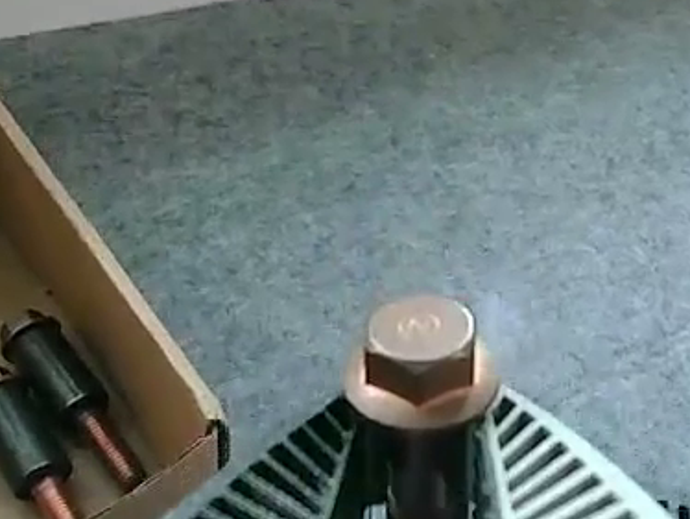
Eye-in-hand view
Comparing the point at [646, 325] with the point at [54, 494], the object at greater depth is the point at [646, 325].
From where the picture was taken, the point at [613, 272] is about 35.7 cm away.
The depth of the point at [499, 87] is 44.3 cm.
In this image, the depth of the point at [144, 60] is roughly 41.2 cm.
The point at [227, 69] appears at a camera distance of 41.8 cm.
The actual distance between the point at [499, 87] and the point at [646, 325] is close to 16.6 cm.
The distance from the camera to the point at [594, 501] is 9.2 cm.
